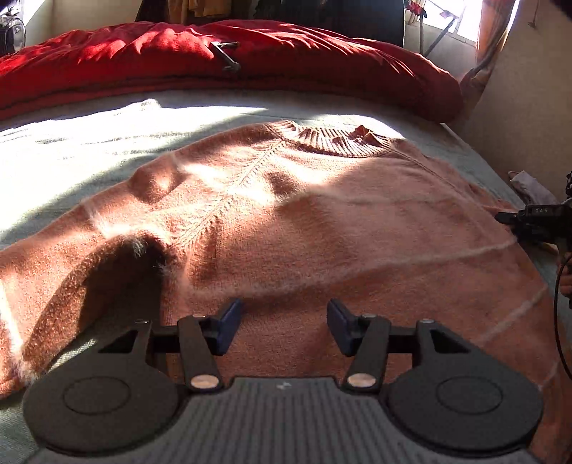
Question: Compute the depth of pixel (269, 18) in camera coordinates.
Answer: About 1135 millimeters

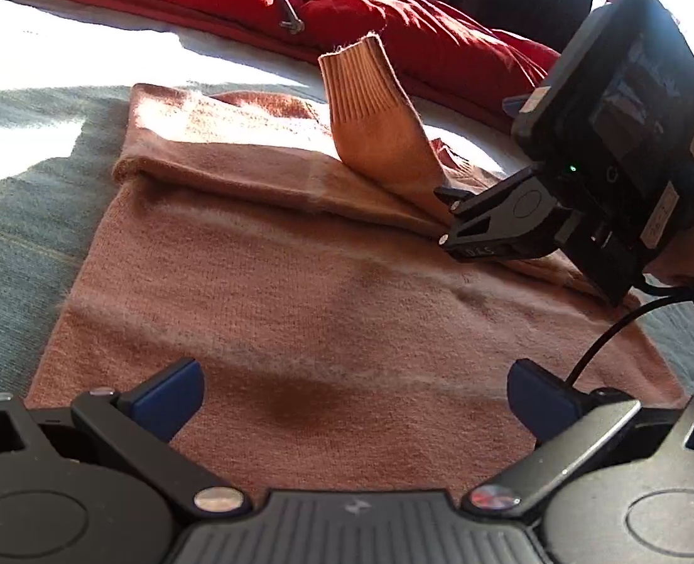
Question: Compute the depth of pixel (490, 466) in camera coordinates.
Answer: About 213 millimeters

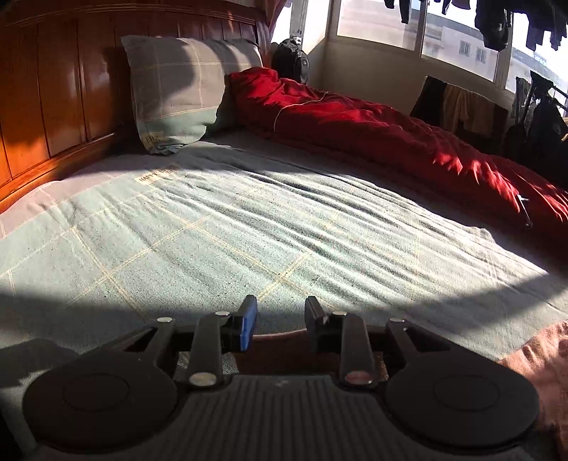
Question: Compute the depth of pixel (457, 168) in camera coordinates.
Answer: About 578 millimeters

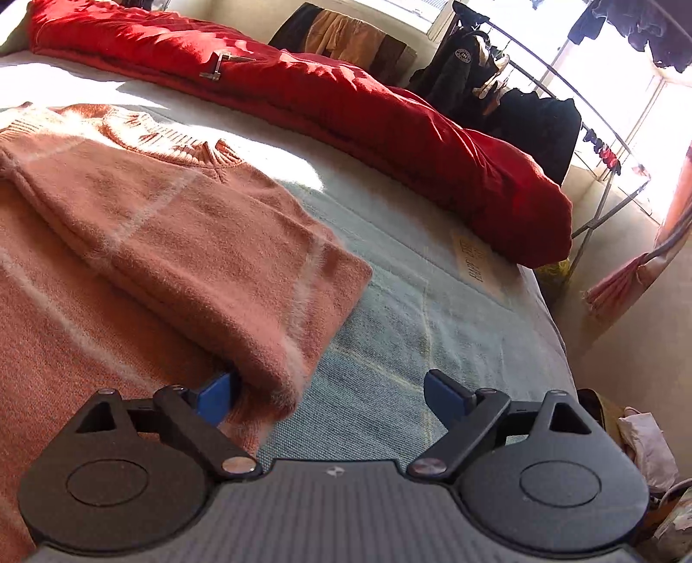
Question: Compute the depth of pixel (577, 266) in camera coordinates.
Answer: About 1615 millimeters

